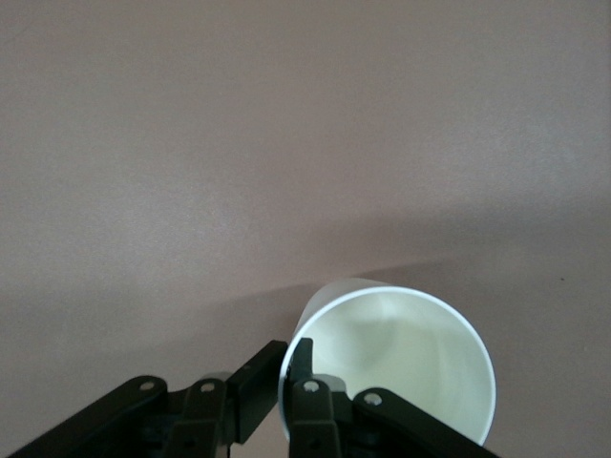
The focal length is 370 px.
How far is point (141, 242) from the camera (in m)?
0.243
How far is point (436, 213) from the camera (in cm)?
24.4
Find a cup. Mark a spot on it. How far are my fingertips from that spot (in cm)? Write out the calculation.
Where the fingertips would meet: at (285, 373), depth ~ 16.4 cm
Cup: at (380, 334), depth ~ 20.5 cm
Ahead = object depth - fingertip depth = 20.5 - 16.4 = 4.1 cm
Right of the fingertips ~ 5.0 cm
Down from the fingertips ~ -0.6 cm
Straight-line distance = sqrt(ahead**2 + right**2 + down**2) = sqrt(4.1**2 + 5.0**2 + (-0.6)**2) = 6.5 cm
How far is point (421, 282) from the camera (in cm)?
24.4
